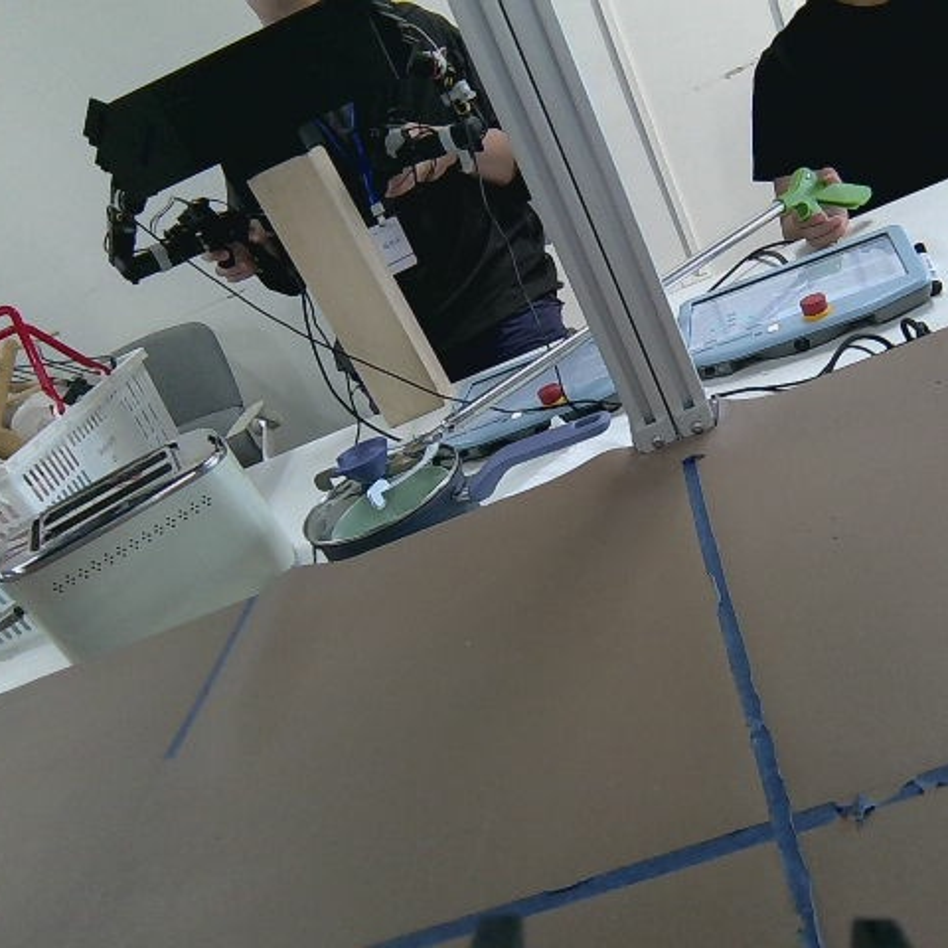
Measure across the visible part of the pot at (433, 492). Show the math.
Physical size ≈ 32.5 cm
Edge pixels: (305, 532), (607, 415)
Size in the image = √((607 - 305)² + (532 - 415)²) = 324 px
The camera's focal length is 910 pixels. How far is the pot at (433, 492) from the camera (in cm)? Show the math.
Depth = focal length · physical size / size in the image = 910 · 32.5 / 324 = 91.3 cm
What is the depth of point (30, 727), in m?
0.76
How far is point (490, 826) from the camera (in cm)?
45.6
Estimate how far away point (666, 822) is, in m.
0.41
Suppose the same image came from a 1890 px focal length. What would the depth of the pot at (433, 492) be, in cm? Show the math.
Depth = focal length · physical size / size in the image = 1890 · 32.5 / 324 = 189.6 cm
